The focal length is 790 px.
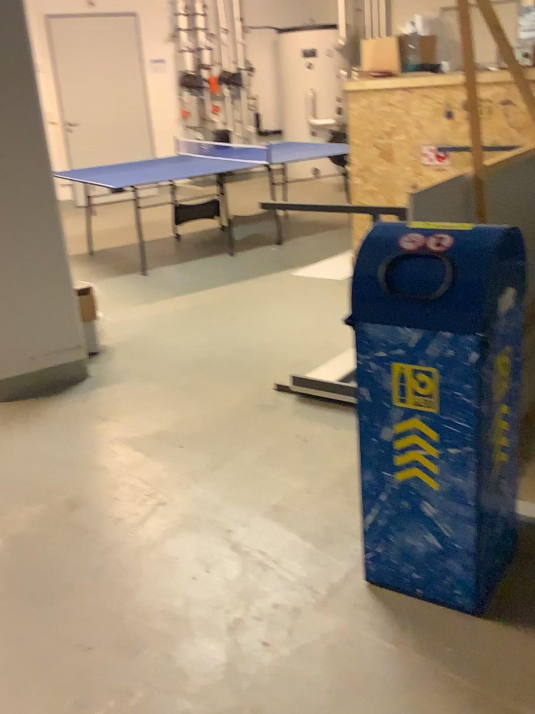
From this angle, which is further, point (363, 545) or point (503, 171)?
point (503, 171)

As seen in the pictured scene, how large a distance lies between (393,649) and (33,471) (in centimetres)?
181

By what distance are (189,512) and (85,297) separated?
1.82 meters

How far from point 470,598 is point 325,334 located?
2436mm

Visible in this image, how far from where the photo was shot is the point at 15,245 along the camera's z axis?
3.90 m

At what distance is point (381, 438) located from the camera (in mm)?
2211

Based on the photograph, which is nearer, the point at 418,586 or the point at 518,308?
the point at 518,308

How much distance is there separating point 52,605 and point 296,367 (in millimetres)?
2025

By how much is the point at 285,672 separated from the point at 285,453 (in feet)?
4.19

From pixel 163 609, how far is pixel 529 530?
3.77 feet

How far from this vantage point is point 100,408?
12.9ft

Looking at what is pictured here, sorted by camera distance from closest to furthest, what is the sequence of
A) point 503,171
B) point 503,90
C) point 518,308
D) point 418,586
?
point 518,308
point 418,586
point 503,171
point 503,90

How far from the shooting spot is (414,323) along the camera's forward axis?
2.02 m

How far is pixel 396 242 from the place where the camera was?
81.1 inches

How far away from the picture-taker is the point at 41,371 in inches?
164

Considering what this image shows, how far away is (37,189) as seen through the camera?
12.7ft

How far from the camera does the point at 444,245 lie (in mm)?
1980

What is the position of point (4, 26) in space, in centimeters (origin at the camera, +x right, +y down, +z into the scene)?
(-119, -150, 361)

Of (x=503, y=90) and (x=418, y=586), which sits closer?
(x=418, y=586)

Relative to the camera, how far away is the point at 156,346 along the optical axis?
4768mm

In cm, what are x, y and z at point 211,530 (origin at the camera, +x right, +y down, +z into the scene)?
(-20, 61, 278)

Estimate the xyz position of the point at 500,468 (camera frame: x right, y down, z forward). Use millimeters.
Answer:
(638, 304, 2143)

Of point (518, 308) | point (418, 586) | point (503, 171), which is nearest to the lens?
point (518, 308)
